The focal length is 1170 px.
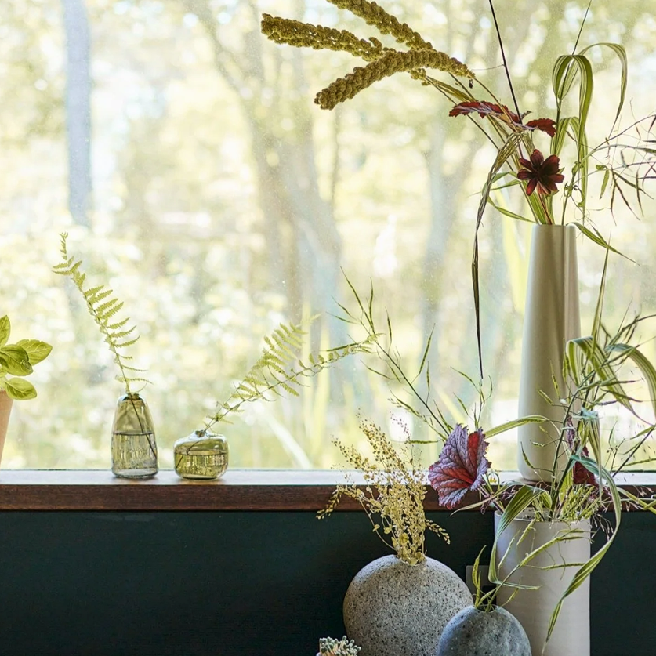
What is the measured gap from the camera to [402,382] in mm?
1974

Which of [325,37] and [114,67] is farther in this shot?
[114,67]

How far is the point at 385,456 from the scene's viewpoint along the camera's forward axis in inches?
67.4

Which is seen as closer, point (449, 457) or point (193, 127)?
point (449, 457)

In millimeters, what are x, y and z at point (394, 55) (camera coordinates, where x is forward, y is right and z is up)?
(1592, 89, 368)

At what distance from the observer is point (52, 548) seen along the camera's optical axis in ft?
5.83

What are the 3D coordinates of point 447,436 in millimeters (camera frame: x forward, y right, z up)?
(1778, 180, -165)

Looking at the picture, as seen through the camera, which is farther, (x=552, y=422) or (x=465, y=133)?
(x=465, y=133)

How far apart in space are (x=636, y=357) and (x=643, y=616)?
584 mm

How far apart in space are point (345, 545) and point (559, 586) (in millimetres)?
344

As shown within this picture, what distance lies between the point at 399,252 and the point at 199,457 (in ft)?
1.60

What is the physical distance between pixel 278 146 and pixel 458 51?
1.12 ft

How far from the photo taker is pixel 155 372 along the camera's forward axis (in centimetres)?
194

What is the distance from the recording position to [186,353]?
1.95 m

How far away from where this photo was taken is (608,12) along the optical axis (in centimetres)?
201

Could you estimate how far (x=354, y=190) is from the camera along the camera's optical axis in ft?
6.50

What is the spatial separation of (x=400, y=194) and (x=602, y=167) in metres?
0.42

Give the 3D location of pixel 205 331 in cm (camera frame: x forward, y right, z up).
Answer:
(196, -21, -1)

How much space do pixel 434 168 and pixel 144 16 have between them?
0.55m

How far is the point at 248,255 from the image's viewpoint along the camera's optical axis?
6.45ft

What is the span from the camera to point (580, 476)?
1.65 m
